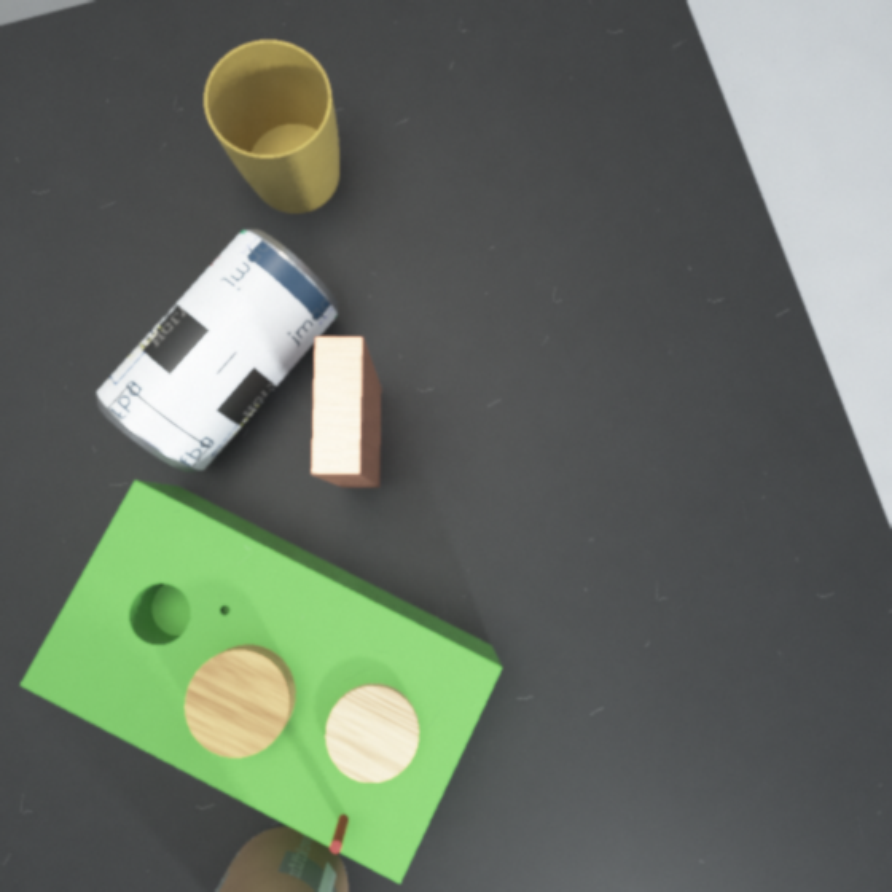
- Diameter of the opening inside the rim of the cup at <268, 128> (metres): 0.06 m
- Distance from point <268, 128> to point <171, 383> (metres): 0.18 m
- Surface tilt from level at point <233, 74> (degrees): 89 deg
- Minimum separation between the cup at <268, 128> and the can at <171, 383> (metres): 0.03 m
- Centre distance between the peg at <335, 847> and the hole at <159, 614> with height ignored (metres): 0.13 m
